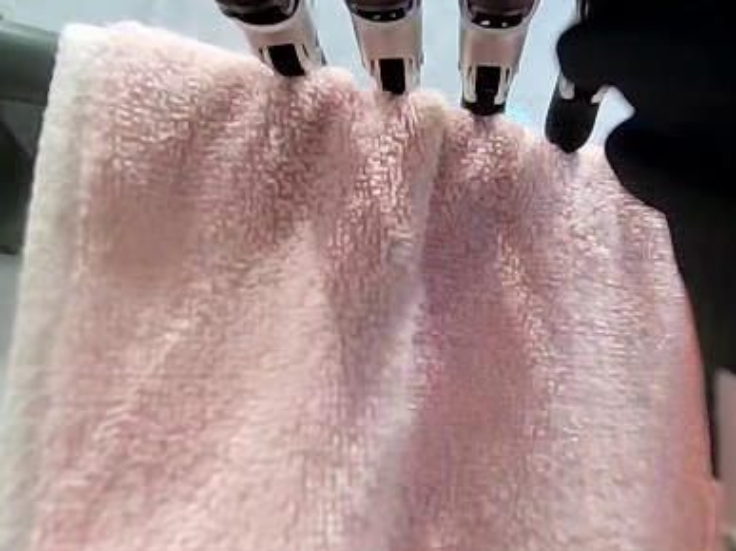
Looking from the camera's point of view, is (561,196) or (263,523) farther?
(561,196)

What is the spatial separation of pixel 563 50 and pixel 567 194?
0.095 metres

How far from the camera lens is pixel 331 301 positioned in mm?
142

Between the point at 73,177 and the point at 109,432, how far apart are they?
5.3 centimetres

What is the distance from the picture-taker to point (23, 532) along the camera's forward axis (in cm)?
12.7

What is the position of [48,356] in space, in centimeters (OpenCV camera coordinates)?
(-6.4, 1.6, 13.4)

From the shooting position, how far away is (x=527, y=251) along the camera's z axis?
0.502 feet

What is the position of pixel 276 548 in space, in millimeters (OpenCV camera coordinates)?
(-18, 56, 129)

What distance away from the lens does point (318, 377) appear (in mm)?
138

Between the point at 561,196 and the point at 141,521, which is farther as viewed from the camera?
the point at 561,196

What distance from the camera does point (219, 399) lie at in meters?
0.138

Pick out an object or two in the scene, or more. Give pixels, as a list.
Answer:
- towel (309, 384)

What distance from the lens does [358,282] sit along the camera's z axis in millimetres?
143

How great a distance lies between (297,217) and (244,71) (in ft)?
0.129

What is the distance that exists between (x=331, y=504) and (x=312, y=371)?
1.12 inches

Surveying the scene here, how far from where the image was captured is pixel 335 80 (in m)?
0.152

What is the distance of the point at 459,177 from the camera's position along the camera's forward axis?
0.153 metres
